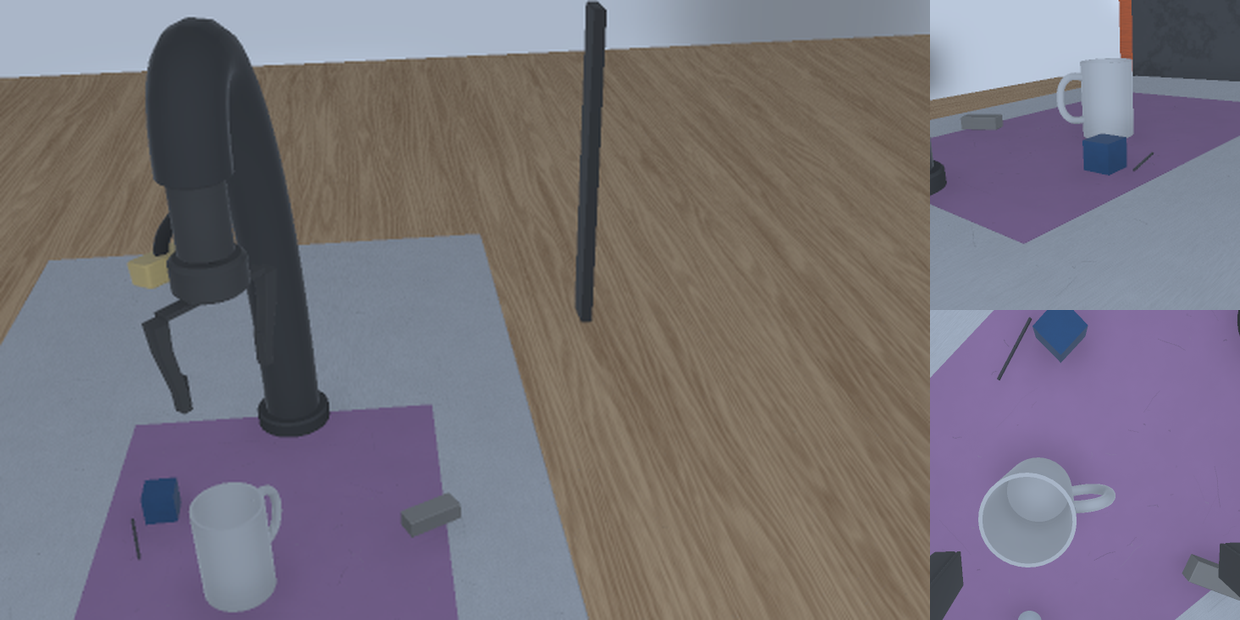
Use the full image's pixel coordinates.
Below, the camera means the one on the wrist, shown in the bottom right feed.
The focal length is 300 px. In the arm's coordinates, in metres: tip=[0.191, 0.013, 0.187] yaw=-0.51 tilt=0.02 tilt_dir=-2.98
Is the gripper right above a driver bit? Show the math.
Driver bit: pixel (1014, 348)
Going straight down, the gripper lands at: (1071, 472)
Error right in the image ≈ -0.055 m
Error up in the image ≈ 0.126 m
Image right, in the arm's axes = (cos(yaw), sin(yaw)) = (cos(-0.51), sin(-0.51)) = (0.873, -0.488)
Image up, in the arm's axes = (-sin(yaw), cos(yaw)) = (0.488, 0.873)
Move = error right × image right + error up × image up = -0.055 × (0.873, -0.488) + 0.126 × (0.488, 0.873) = (0.013, 0.137) m
New position = tip + move = (0.191, 0.013) + (0.013, 0.137) = (0.204, 0.150) m
Length of the move = √(0.013² + 0.137²) = 0.138 m
Lined up (within 0.02 m)? 0.138 ≥ 0.02, so no
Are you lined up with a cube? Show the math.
Cube: pixel (1059, 328)
Going straight down, the gripper lands at: (1071, 472)
Error right in the image ≈ -0.009 m
Error up in the image ≈ 0.133 m
Image right, in the arm's axes = (cos(yaw), sin(yaw)) = (cos(-0.51), sin(-0.51)) = (0.873, -0.488)
Image up, in the arm's axes = (-sin(yaw), cos(yaw)) = (0.488, 0.873)
Move = error right × image right + error up × image up = -0.009 × (0.873, -0.488) + 0.133 × (0.488, 0.873) = (0.057, 0.121) m
New position = tip + move = (0.191, 0.013) + (0.057, 0.121) = (0.248, 0.134) m
Length of the move = √(0.057² + 0.121²) = 0.134 m
Lined up (within 0.02 m)? 0.134 ≥ 0.02, so no
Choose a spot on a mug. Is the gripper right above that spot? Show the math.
Mug: pixel (1035, 512)
Going straight down, the gripper lands at: (1071, 472)
Error right in the image ≈ -0.041 m
Error up in the image ≈ -0.043 m
Image right, in the arm's axes = (cos(yaw), sin(yaw)) = (cos(-0.51), sin(-0.51)) = (0.873, -0.488)
Image up, in the arm's axes = (-sin(yaw), cos(yaw)) = (0.488, 0.873)
Move = error right × image right + error up × image up = -0.041 × (0.873, -0.488) + (-0.043) × (0.488, 0.873) = (-0.057, -0.018) m
New position = tip + move = (0.191, 0.013) + (-0.057, -0.018) = (0.134, -0.005) m
Length of the move = √((-0.057)² + (-0.018)²) = 0.060 m
Lined up (within 0.02 m)? 0.060 ≥ 0.02, so no
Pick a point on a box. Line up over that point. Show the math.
Box: pixel (1206, 576)
Going straight down, the gripper lands at: (1071, 472)
Error right in the image ≈ 0.139 m
Error up in the image ≈ -0.113 m
Image right, in the arm's axes = (cos(yaw), sin(yaw)) = (cos(-0.51), sin(-0.51)) = (0.873, -0.488)
Image up, in the arm's axes = (-sin(yaw), cos(yaw)) = (0.488, 0.873)
Move = error right × image right + error up × image up = 0.139 × (0.873, -0.488) + (-0.113) × (0.488, 0.873) = (0.066, -0.166) m
New position = tip + move = (0.191, 0.013) + (0.066, -0.166) = (0.257, -0.153) m
Length of the move = √(0.066² + (-0.166)²) = 0.179 m
Already lined up (within 0.02 m)? 0.179 ≥ 0.02, so no
